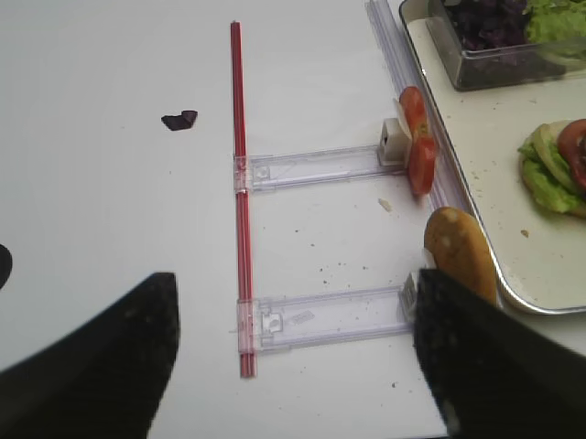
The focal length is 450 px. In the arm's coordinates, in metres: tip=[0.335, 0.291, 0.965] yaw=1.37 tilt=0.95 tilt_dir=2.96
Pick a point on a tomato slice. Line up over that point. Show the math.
Tomato slice: pixel (572, 137)
Spot straight below the gripper: (303, 415)
Gap right in the image ≈ 0.223 m
Gap up in the image ≈ 0.196 m
Image right, in the arm's axes = (cos(yaw), sin(yaw)) = (cos(1.37), sin(1.37)) = (0.199, 0.980)
Image up, in the arm's axes = (-sin(yaw), cos(yaw)) = (-0.980, 0.199)
Move = gap right × image right + gap up × image up = 0.223 × (0.199, 0.980) + 0.196 × (-0.980, 0.199) = (-0.148, 0.258) m
Target = tip + move = (0.335, 0.291) + (-0.148, 0.258) = (0.187, 0.549) m
Distance to move = √((-0.148)² + 0.258²) = 0.297 m
Already lined up (within 0.02 m)? 0.297 ≥ 0.02, so no
